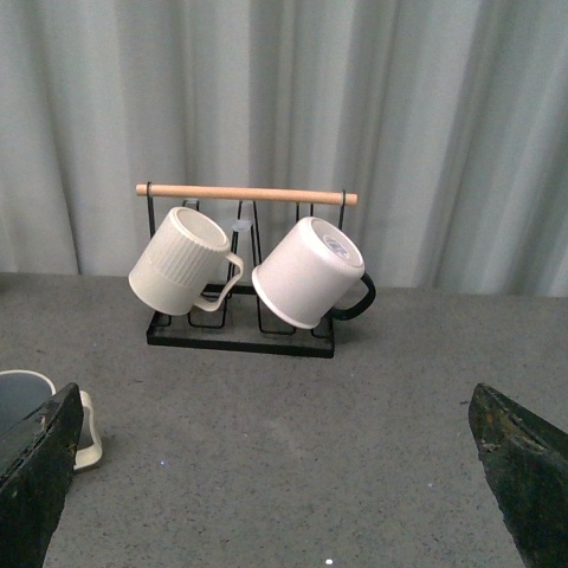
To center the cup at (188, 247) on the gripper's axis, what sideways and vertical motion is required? 0.050 m to the left, then 0.135 m down
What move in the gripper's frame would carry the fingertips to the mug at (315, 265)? 0.077 m to the right, then 0.143 m down, then 0.339 m forward
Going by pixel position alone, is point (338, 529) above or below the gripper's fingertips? Below
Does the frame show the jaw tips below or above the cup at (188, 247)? Below
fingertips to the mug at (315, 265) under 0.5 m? Yes
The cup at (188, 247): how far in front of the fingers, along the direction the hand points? ~0.363 m
